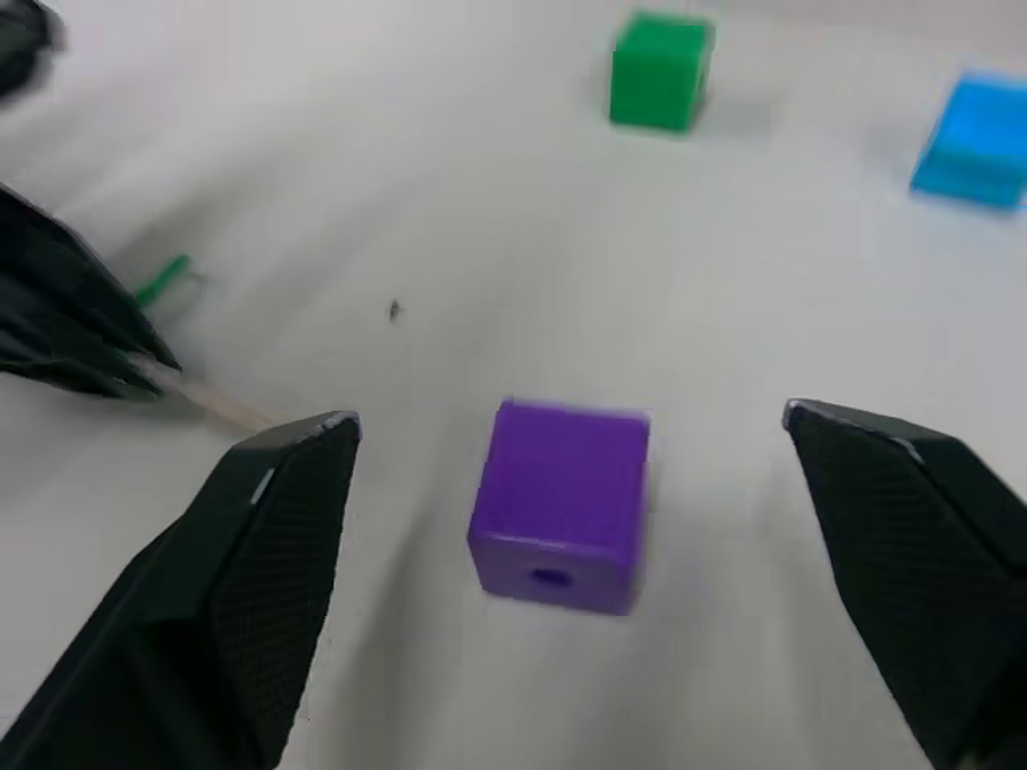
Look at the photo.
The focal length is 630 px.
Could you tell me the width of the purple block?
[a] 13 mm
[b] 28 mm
b
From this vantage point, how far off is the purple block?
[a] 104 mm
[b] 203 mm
a
